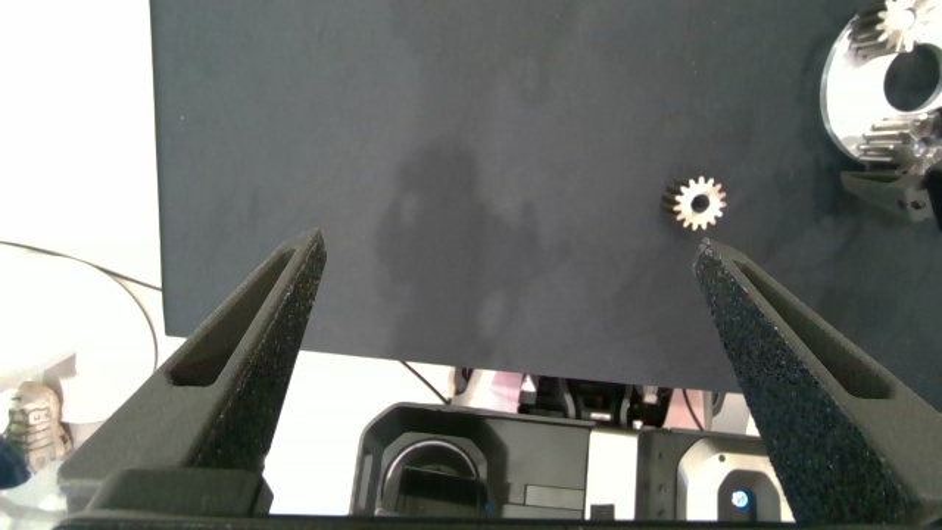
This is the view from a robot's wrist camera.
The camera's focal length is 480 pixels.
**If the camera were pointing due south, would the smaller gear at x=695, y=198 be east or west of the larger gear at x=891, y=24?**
East.

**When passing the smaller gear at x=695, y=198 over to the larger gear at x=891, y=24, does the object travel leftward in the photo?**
No.

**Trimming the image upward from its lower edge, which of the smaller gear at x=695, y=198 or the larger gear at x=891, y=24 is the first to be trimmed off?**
The smaller gear.

